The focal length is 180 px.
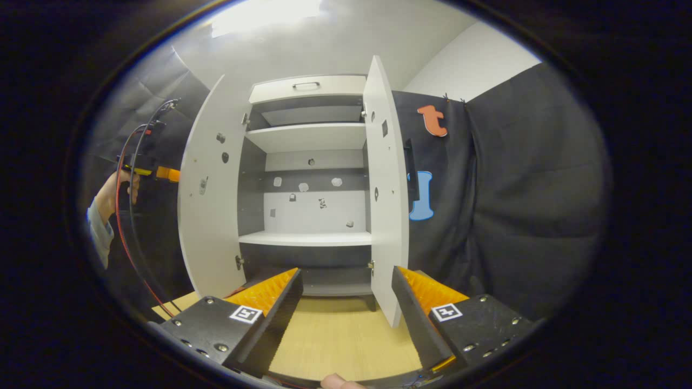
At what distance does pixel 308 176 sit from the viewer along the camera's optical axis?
890mm

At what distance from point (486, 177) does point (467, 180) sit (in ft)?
0.500

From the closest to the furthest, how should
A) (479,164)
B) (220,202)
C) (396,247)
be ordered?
(396,247)
(220,202)
(479,164)

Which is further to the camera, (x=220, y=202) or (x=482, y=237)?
(x=482, y=237)

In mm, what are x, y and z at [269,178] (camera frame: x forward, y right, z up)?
(875, -425, 129)

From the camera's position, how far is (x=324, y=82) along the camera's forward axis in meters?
0.587

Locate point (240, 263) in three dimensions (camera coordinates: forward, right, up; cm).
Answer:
(53.4, -41.1, -28.6)

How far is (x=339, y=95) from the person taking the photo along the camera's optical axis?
602 millimetres

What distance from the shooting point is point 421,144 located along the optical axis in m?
0.972

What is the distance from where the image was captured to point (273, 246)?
2.707 ft

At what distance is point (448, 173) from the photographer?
98.7 centimetres

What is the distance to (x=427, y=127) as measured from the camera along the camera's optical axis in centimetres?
98.0

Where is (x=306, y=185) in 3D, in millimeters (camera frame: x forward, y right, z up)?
(887, -214, 79)

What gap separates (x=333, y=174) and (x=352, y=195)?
16.3cm

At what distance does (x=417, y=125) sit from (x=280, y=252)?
1.207 m

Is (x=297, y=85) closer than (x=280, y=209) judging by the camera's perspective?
Yes

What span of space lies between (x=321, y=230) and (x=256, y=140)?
0.606 m

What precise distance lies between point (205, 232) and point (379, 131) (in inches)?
23.26

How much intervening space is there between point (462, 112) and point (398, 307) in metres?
1.493

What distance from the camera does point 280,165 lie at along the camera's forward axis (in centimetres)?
88.3

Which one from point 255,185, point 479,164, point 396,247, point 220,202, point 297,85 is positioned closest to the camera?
point 396,247

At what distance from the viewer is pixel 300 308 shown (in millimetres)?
574

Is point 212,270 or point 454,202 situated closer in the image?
point 212,270
